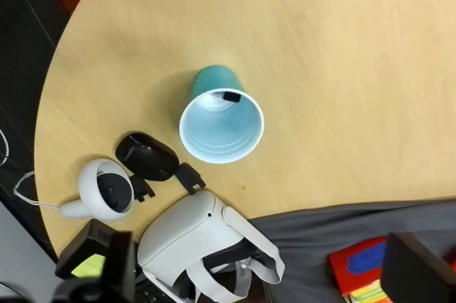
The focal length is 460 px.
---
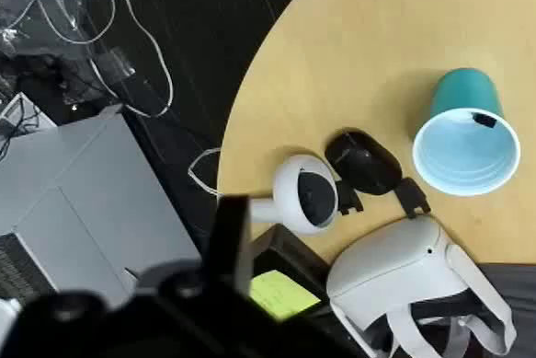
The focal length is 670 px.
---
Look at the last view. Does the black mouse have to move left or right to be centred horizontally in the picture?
left
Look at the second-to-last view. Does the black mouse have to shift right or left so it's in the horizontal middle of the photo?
right
